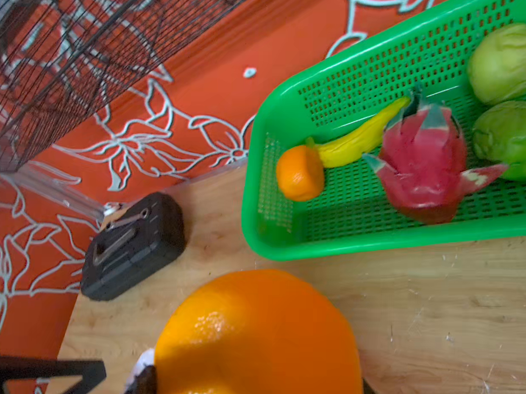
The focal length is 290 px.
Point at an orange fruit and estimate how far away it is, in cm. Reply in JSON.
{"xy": [260, 383], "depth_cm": 7.7}
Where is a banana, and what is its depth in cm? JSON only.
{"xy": [344, 150], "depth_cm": 39.9}
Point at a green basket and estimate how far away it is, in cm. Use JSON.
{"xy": [339, 83], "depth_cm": 40.9}
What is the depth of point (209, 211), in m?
0.568
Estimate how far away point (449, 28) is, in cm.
32.4
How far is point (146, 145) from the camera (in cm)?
60.1
